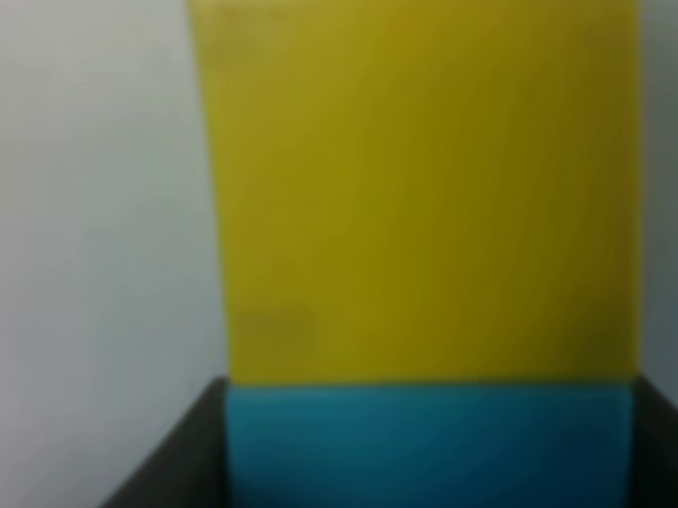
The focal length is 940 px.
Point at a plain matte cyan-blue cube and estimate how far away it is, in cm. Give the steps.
Pixel: (429, 460)
Edge pixels: (229, 472), (628, 472)
Size in the image = 628 - 229 = 399 px
True size ≈ 4.5 cm
Depth = focal length · true size / size in the image = 940 · 4.5 / 399 = 10.6 cm
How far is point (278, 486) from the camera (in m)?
0.106
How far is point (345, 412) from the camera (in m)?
0.104
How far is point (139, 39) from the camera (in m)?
0.124
